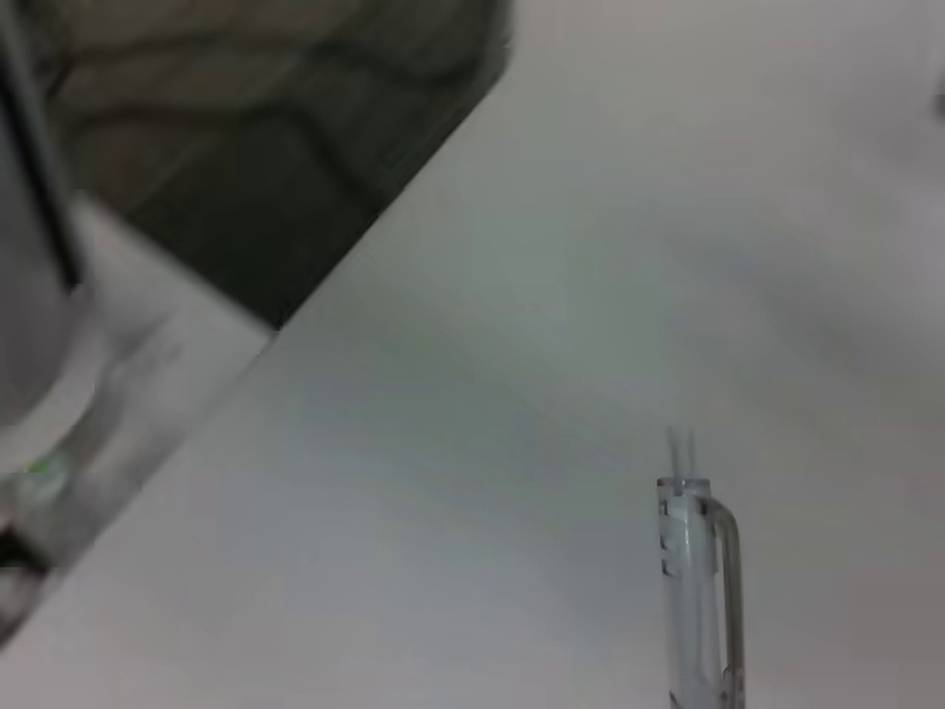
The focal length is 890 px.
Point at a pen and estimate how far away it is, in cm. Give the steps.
Location: (694, 591)
Opposite edges: (662, 571), (740, 567)
Apparent size = √((740 - 662)² + (571 - 567)²) = 78 px
Physical size ≈ 2.8 cm
Depth = focal length · physical size / apparent size = 890 · 2.8 / 78 = 31.9 cm
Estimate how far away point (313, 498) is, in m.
0.30
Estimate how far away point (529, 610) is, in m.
0.29
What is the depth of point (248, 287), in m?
1.22
